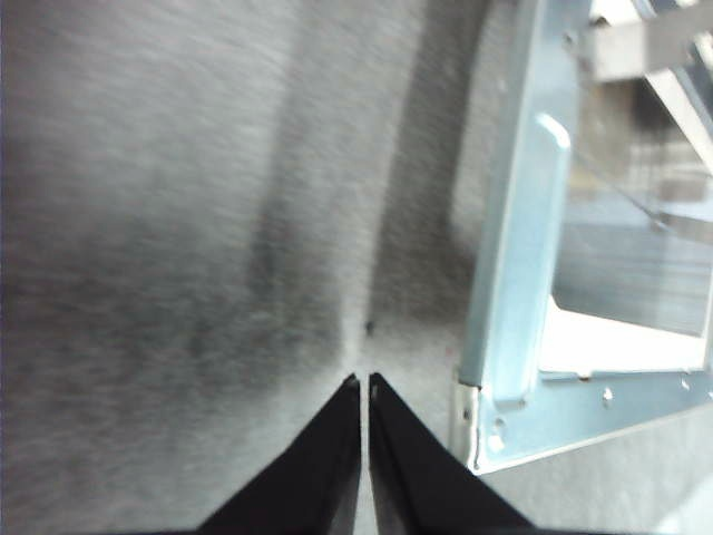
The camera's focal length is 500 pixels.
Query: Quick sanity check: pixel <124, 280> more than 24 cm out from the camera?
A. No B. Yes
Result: A
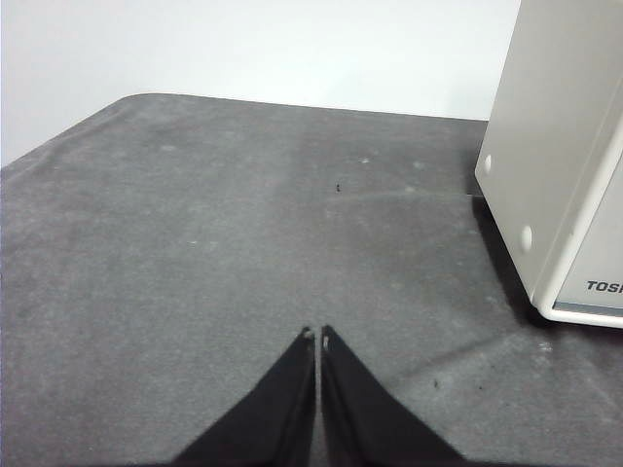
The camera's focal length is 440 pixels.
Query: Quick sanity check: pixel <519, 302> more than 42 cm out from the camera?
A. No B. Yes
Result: A
